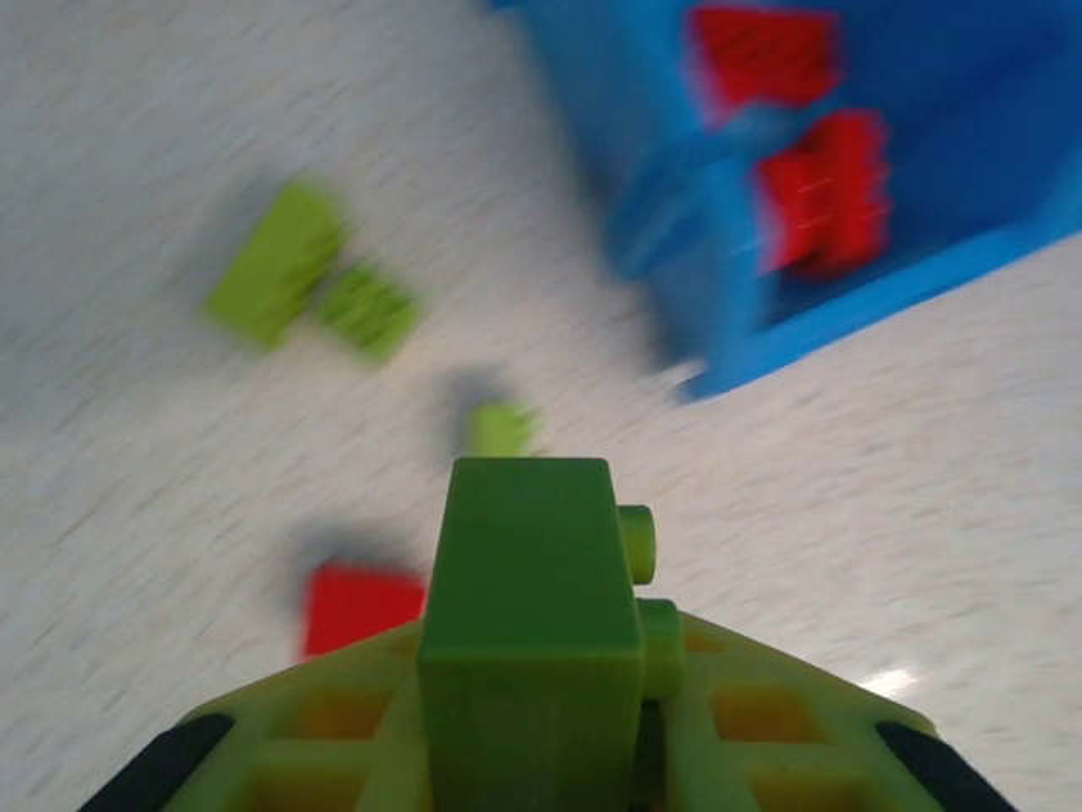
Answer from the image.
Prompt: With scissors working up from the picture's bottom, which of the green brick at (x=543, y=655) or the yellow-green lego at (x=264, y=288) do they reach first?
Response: The green brick

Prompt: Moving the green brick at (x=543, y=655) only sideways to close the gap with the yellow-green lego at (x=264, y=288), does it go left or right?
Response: Left

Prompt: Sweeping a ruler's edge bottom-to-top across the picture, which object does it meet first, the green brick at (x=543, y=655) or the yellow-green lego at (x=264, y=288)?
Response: The green brick

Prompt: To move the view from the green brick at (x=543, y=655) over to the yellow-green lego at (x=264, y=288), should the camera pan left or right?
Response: Left

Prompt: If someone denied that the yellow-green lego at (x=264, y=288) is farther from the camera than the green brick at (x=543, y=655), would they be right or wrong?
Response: Wrong

